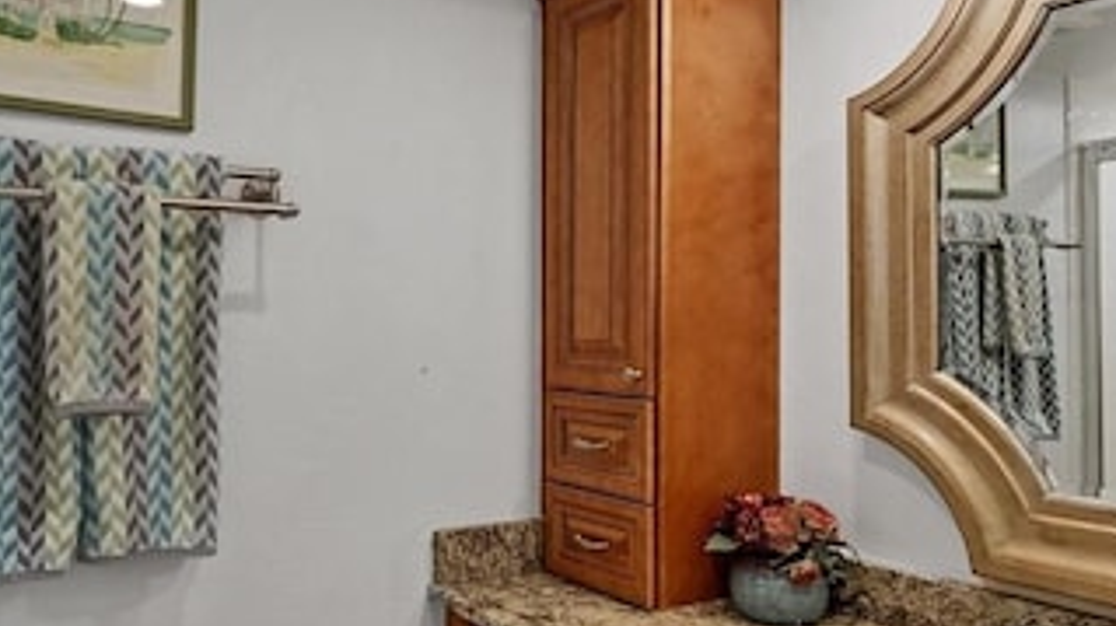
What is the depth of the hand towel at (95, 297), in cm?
163.3
